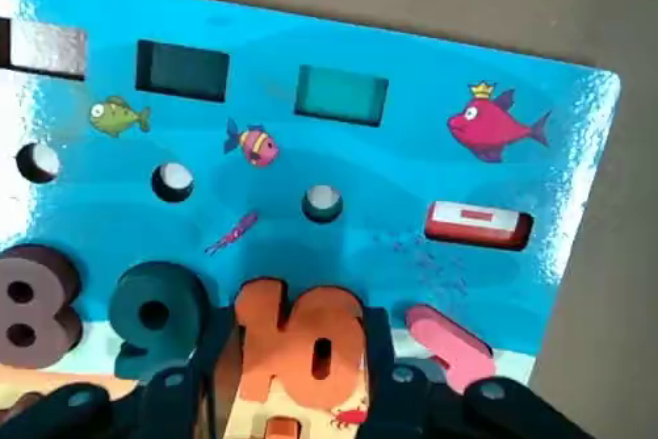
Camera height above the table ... 15.1 centimetres
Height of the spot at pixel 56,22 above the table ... 0.0 centimetres
